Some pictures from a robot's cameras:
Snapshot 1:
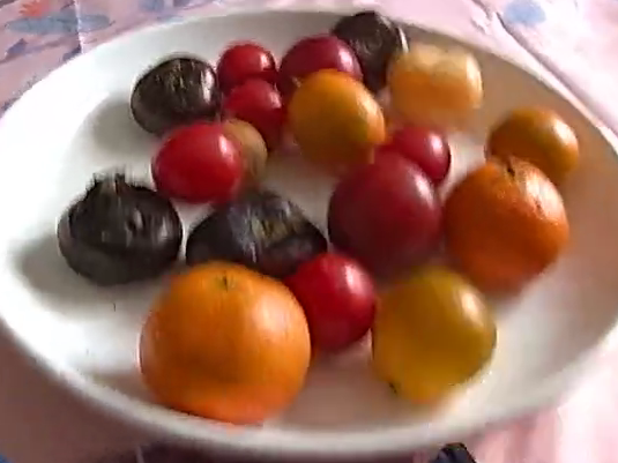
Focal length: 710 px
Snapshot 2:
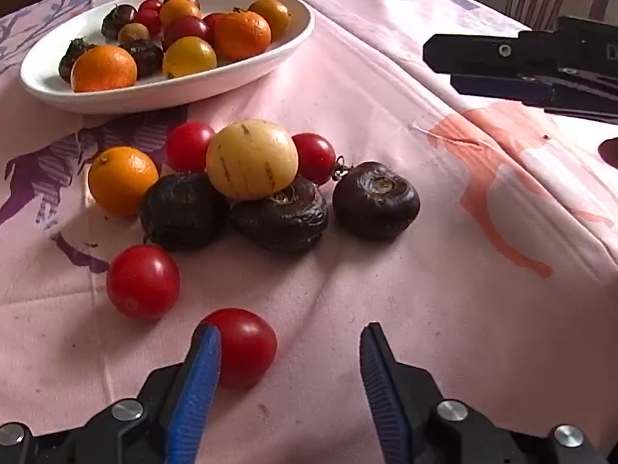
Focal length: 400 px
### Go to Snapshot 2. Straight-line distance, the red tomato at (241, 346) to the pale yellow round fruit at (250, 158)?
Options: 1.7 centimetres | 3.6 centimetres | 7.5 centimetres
7.5 centimetres

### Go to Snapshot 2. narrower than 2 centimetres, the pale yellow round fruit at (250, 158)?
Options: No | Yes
No

